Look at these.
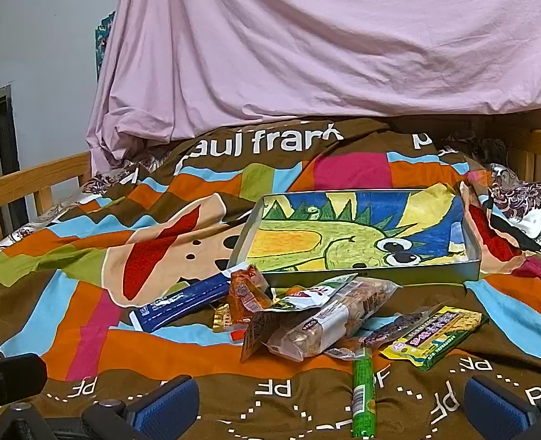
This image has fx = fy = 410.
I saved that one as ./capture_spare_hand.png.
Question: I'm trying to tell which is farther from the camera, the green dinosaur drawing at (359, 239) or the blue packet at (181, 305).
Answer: the green dinosaur drawing

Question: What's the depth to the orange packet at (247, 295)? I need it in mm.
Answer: 470 millimetres

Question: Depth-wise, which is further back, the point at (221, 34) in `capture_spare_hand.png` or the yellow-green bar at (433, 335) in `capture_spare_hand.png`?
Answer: the point at (221, 34) in `capture_spare_hand.png`

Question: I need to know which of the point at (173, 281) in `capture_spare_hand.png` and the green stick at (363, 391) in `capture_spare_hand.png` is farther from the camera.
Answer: the point at (173, 281) in `capture_spare_hand.png`

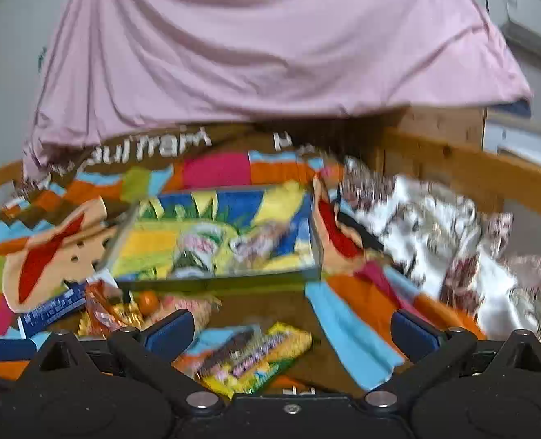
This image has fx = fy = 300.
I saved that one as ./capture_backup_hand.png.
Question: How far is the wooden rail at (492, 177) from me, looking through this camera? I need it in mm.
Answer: 342 millimetres

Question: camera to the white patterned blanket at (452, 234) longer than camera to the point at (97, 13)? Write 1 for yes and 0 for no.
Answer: 0

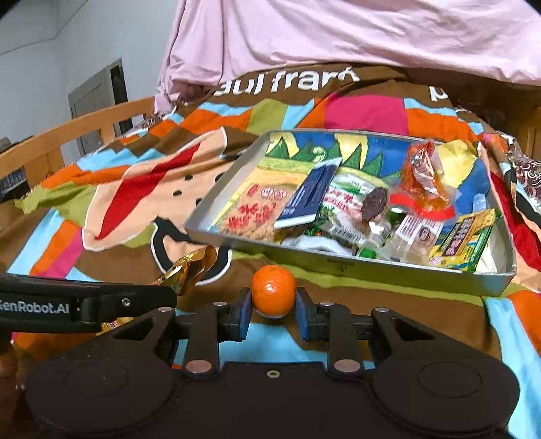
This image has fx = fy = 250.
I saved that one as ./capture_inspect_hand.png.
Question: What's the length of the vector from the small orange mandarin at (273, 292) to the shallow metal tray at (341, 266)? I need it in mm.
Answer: 94 millimetres

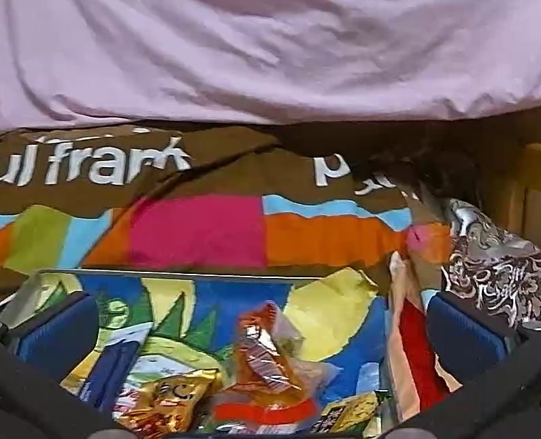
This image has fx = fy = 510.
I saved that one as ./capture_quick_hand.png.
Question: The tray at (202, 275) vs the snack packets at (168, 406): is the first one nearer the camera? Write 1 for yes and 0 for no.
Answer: 0

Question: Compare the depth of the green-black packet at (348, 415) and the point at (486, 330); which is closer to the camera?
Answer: the point at (486, 330)

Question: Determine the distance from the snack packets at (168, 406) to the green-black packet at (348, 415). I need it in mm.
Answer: 123 millimetres

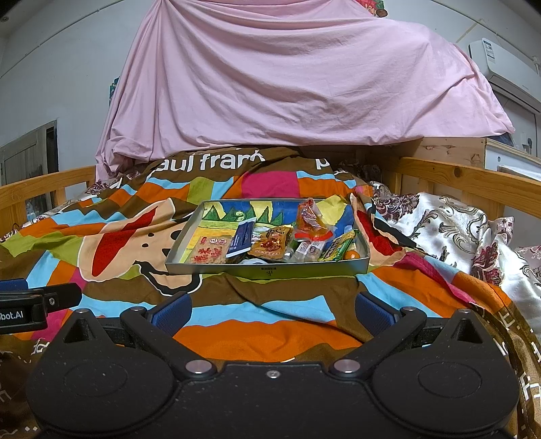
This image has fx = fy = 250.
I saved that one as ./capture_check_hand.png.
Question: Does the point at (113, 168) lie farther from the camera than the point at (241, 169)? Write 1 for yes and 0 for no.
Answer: 1

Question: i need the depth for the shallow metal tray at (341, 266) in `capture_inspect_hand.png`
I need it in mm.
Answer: 207 millimetres

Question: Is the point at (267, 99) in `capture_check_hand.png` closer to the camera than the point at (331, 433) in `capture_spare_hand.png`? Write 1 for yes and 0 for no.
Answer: 0

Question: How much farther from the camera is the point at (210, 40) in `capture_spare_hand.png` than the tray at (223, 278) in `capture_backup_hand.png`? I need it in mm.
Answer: 660 millimetres

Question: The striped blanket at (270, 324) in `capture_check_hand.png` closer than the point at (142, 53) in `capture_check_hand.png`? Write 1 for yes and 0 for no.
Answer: 1

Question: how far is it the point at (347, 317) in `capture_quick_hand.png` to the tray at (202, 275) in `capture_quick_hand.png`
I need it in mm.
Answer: 145 millimetres

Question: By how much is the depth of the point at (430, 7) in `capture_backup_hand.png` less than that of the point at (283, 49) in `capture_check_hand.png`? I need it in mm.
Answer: 132 millimetres

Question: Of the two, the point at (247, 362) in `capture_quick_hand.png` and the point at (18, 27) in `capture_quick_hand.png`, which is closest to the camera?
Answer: the point at (247, 362) in `capture_quick_hand.png`

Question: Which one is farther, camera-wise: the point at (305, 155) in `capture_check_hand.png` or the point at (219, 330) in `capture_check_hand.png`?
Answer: the point at (305, 155) in `capture_check_hand.png`

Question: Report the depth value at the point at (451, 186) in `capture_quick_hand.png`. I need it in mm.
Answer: 767 millimetres

